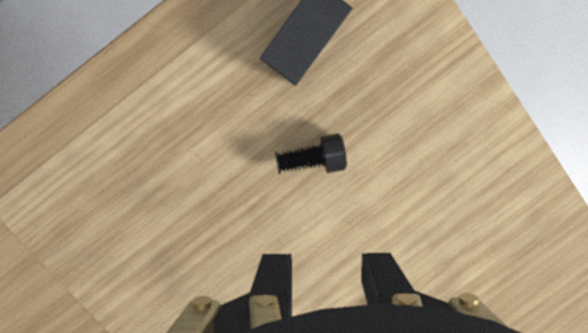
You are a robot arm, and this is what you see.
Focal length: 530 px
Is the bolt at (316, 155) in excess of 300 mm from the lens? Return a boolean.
True
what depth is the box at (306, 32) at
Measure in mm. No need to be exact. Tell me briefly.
About 395 mm from the camera.
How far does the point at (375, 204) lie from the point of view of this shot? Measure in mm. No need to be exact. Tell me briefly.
Around 461 mm.
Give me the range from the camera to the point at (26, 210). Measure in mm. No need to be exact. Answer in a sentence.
The camera is 445 mm from the point at (26, 210).
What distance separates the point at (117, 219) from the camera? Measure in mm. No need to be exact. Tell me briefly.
Close to 450 mm.
